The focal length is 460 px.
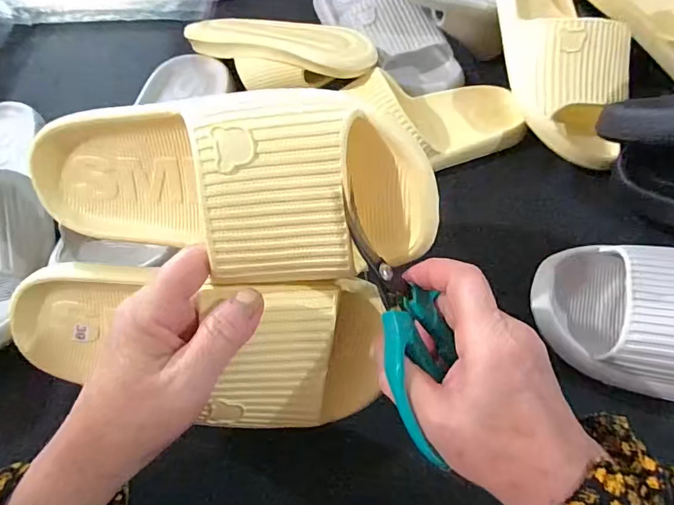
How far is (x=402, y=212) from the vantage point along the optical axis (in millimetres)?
255

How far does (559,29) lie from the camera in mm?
406

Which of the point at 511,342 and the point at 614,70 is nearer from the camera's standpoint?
the point at 511,342

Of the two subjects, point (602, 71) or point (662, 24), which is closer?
point (602, 71)

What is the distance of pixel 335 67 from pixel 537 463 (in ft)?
1.136

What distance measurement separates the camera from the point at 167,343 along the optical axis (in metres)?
0.216

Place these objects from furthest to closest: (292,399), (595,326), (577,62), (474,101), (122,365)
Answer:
(474,101)
(577,62)
(595,326)
(292,399)
(122,365)

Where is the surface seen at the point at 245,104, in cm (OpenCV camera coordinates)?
(-4.9, -7.9, 24.6)

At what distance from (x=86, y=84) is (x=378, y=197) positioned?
1.349ft

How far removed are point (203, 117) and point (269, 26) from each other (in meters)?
0.321

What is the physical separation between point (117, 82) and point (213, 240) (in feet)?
1.257

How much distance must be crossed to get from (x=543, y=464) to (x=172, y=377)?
0.563 ft

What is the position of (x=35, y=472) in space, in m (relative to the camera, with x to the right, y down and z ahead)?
(-0.139, 0.101, 0.211)

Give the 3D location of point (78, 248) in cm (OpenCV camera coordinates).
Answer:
(-20.8, -0.3, 36.9)

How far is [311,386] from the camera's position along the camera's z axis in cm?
26.7

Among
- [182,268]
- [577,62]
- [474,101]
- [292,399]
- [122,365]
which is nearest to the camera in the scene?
[122,365]

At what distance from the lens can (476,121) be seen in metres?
0.459

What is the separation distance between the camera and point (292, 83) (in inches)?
16.51

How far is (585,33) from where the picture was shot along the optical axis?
0.405m

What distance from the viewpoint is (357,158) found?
0.247 m

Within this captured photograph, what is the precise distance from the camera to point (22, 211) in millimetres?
354

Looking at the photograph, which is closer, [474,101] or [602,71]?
[602,71]

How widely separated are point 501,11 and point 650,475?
1.384 feet
